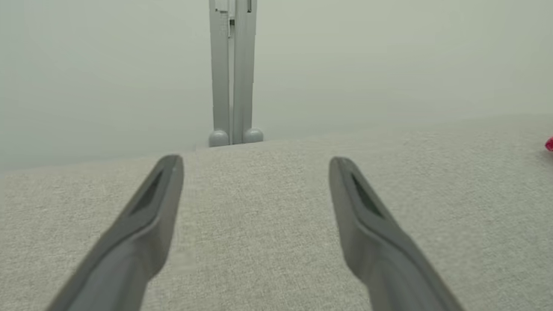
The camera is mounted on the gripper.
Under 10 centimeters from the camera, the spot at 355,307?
No.
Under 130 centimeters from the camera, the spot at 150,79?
Yes.
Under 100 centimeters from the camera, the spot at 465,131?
Yes.
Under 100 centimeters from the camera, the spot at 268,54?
Yes.
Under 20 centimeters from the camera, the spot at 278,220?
No.
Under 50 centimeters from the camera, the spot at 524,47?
No.
